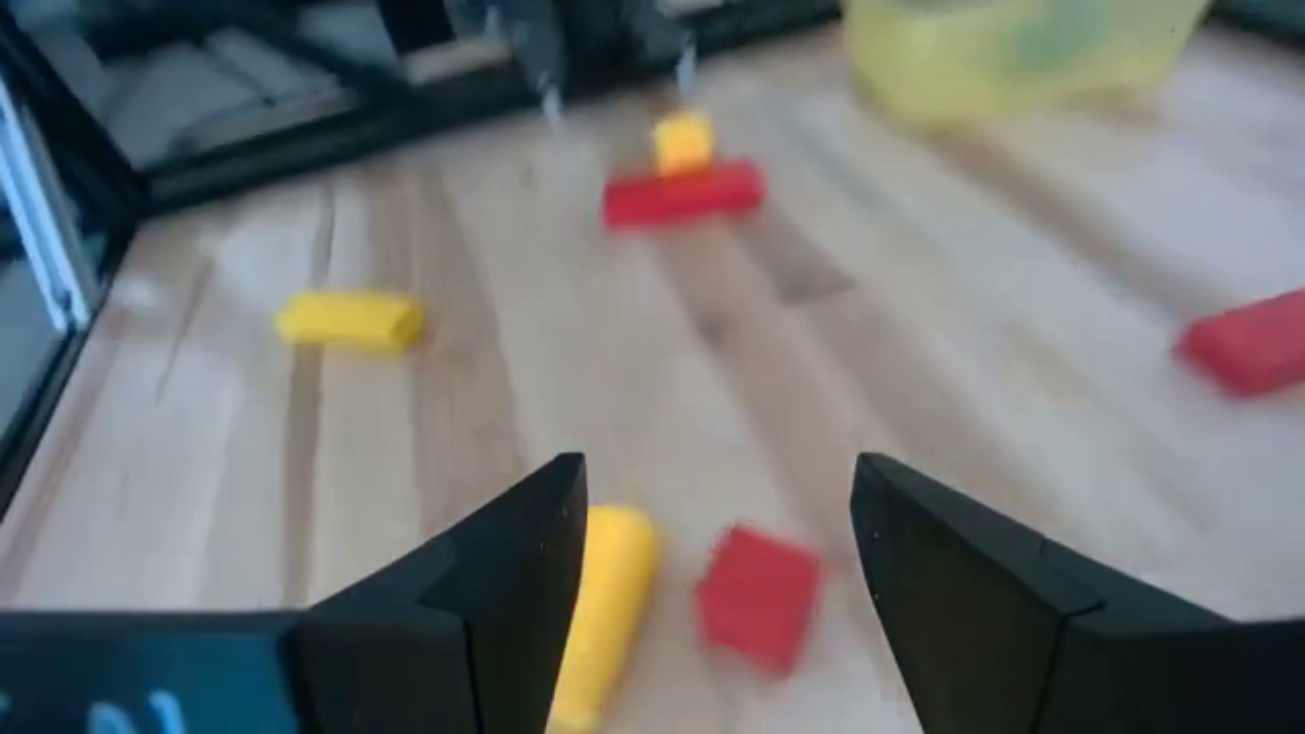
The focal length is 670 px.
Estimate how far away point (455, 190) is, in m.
0.445
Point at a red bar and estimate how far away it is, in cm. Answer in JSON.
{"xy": [684, 194], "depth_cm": 36.9}
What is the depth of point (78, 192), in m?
0.432
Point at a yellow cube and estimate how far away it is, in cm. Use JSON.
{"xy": [684, 141], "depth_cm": 38.2}
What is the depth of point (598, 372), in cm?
30.4
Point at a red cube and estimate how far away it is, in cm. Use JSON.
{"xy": [759, 592], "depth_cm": 19.0}
